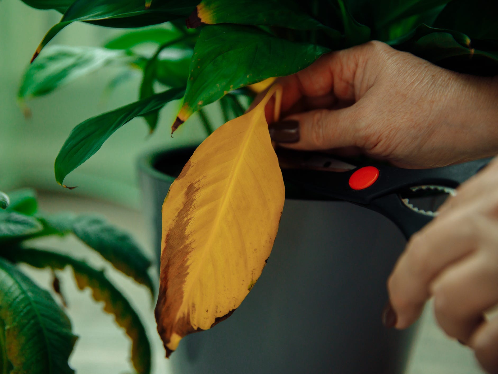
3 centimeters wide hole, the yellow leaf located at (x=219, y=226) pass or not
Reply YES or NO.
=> NO
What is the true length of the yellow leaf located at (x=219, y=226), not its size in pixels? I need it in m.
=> 0.168 meters
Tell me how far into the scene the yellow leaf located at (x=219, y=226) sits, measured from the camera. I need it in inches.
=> 11.7 inches
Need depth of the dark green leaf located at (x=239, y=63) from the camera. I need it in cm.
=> 30.2 centimeters
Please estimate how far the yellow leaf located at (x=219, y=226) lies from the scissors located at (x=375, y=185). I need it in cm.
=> 9.7 centimeters
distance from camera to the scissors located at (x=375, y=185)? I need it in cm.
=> 31.1 centimeters
